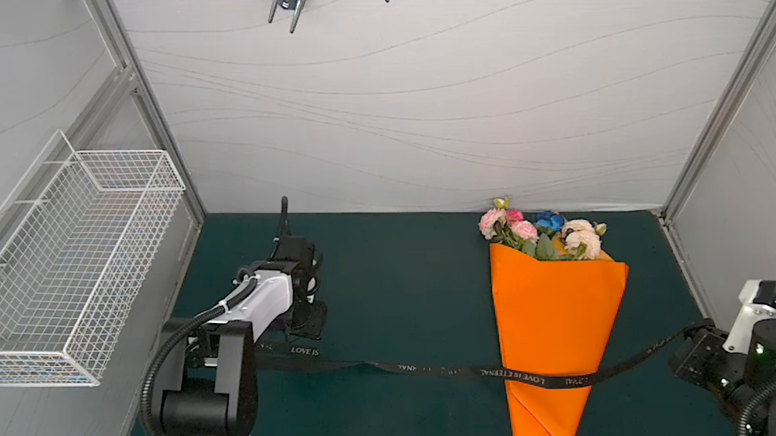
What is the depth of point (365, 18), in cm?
90.2
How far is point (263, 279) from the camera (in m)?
0.667
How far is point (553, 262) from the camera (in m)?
1.116
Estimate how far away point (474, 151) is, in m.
1.158
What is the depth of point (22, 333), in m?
0.653
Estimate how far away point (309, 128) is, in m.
1.075
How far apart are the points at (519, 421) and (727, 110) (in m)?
0.768
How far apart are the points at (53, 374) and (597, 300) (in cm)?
93.9
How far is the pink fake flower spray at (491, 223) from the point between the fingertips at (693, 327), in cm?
56.9
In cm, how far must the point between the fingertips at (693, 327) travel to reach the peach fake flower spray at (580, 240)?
47.7
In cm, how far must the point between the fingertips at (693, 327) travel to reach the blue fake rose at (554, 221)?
53.8
